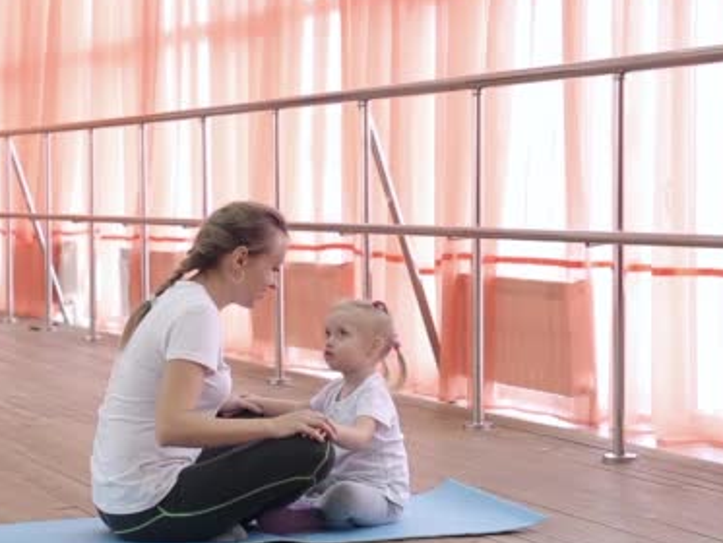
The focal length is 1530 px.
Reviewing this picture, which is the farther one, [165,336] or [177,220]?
[177,220]

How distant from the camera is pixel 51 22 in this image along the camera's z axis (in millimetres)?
7480

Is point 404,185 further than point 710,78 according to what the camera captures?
Yes

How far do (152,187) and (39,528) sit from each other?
3.90m

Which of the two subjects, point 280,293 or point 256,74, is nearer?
point 280,293

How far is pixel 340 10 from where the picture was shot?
201 inches

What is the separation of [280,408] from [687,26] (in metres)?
1.59

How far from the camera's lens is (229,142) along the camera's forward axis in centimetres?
585

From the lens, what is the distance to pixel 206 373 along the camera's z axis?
242 centimetres

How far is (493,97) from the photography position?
13.9 feet

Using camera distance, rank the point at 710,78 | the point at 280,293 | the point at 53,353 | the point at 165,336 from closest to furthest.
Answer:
the point at 165,336
the point at 710,78
the point at 280,293
the point at 53,353

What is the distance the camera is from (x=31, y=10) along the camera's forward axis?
774 cm

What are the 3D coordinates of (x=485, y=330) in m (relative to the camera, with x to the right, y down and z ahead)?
(0.33, 0.16, 4.09)

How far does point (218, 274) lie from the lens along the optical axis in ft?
8.00

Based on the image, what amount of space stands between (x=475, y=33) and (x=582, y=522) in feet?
6.79

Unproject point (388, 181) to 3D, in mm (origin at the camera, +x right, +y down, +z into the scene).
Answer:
(72, -239, 4064)

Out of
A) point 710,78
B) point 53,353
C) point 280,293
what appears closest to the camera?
point 710,78

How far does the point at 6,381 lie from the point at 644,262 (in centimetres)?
201

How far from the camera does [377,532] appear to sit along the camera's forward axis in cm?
253

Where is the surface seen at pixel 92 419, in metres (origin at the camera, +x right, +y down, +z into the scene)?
(-0.68, 0.37, 3.87)

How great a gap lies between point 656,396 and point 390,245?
50.1 inches

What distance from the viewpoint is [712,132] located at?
364 centimetres

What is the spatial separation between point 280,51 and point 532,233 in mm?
2366
